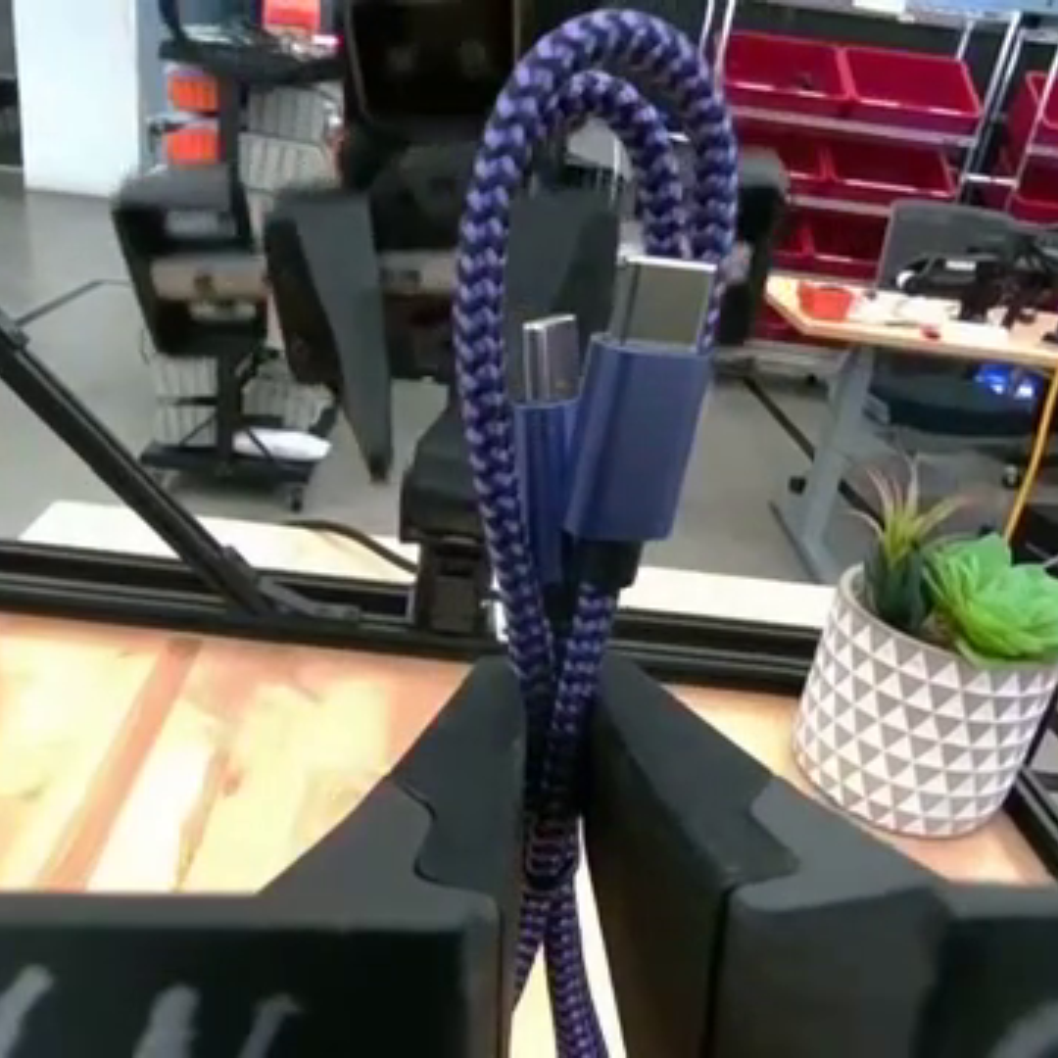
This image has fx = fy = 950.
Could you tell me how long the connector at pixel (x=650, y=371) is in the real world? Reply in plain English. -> The overall length of the connector at pixel (x=650, y=371) works out to 30 mm.
